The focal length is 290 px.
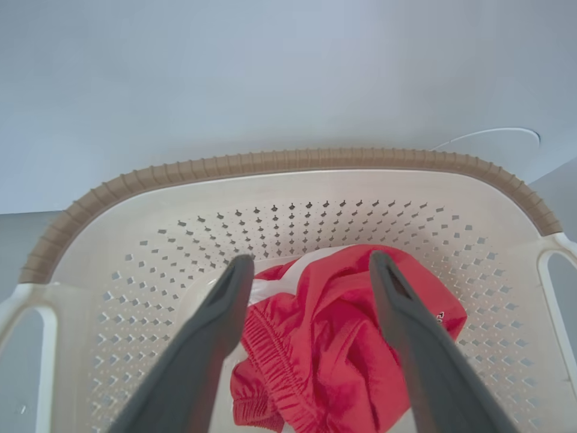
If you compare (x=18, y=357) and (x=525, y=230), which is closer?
(x=525, y=230)

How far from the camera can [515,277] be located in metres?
0.19

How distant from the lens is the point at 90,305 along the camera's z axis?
6.87 inches

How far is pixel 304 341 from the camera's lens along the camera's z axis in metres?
0.18

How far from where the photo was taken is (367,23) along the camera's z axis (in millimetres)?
139

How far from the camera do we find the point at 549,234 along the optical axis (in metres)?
0.17

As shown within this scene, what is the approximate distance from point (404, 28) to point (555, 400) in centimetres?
22.7

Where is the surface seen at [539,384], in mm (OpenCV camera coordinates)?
(158, 106, 158)

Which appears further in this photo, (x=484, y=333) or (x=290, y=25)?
(x=484, y=333)

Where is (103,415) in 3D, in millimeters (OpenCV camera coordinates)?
(-104, 112, 165)

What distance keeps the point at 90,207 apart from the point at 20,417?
0.756ft

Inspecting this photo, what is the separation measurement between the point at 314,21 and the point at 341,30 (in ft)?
0.05

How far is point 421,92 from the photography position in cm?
17.6

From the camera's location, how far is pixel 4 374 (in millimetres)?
258

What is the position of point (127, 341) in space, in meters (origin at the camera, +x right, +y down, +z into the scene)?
(-0.106, 0.083, 0.199)

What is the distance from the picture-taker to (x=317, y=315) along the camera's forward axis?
18.2 centimetres

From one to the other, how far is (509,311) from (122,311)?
267mm

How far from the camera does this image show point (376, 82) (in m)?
0.17

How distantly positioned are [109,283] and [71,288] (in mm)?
25

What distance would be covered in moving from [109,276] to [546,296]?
276mm
